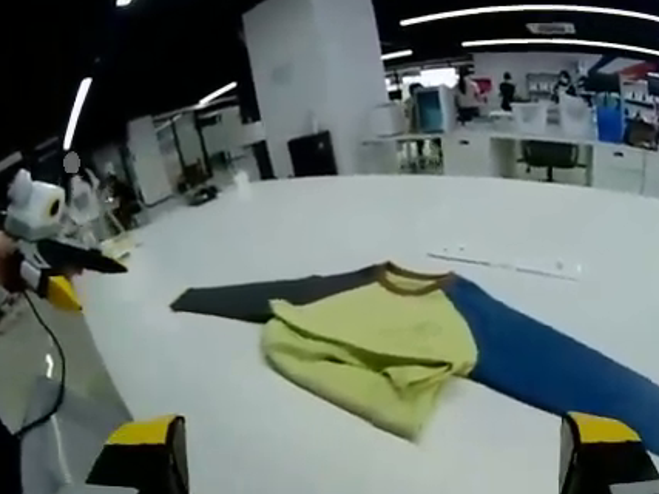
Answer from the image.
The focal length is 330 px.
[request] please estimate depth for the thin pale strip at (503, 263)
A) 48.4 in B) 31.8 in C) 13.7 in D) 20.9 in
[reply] D
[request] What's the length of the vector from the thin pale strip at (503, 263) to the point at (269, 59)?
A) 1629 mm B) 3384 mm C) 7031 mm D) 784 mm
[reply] B
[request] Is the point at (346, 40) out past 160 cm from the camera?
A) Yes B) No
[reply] A
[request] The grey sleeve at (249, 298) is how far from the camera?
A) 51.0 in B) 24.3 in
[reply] B
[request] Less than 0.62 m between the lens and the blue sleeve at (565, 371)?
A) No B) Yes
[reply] B
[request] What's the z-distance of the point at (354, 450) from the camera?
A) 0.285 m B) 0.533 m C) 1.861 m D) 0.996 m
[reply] A
